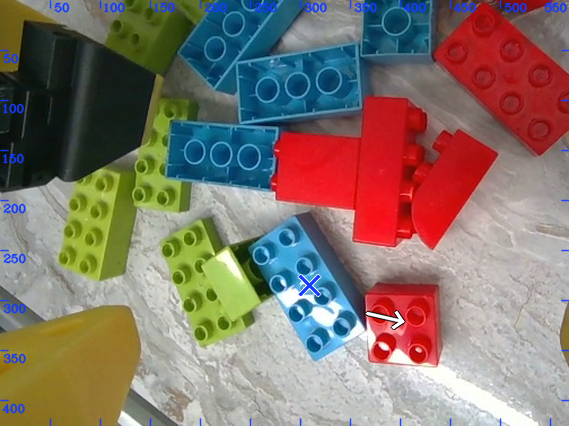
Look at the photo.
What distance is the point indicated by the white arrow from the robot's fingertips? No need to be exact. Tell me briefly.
4in from the fingertips.
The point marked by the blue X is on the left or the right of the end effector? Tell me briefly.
Easy: left.
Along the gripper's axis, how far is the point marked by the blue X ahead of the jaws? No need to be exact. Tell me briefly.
Around 4in forward.
